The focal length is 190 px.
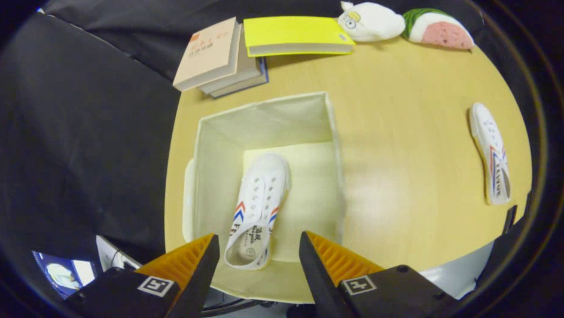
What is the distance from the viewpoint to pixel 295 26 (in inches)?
14.95

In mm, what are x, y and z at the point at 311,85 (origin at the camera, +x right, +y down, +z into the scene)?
(75, -199, 425)

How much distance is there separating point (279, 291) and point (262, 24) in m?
0.613

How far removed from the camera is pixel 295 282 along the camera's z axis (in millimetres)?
209

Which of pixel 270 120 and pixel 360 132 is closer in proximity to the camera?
pixel 270 120

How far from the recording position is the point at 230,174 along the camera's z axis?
0.329 meters

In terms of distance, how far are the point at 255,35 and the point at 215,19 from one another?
283 millimetres

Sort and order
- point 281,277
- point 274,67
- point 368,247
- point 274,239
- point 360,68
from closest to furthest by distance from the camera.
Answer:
1. point 281,277
2. point 368,247
3. point 274,239
4. point 360,68
5. point 274,67

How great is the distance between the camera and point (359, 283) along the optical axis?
6.8 cm

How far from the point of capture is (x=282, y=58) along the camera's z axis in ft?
1.576

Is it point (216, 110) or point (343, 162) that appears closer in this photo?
point (343, 162)

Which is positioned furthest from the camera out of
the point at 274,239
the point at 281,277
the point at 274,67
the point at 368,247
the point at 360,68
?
the point at 274,67

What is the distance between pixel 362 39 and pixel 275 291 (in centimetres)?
60.0

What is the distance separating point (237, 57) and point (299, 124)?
249 mm

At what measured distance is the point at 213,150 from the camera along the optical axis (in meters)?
0.283

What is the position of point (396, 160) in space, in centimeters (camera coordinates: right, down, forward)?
(21.3, 0.3, 31.3)

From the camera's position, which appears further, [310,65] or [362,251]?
[310,65]

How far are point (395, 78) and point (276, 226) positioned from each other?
45.7cm

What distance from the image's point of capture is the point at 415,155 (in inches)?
11.82

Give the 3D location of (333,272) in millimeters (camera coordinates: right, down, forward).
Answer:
(32, 74, 88)

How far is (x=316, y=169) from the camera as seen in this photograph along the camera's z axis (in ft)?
1.150

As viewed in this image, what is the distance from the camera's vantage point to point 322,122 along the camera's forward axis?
0.282 metres

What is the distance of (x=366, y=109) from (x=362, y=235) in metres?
0.277
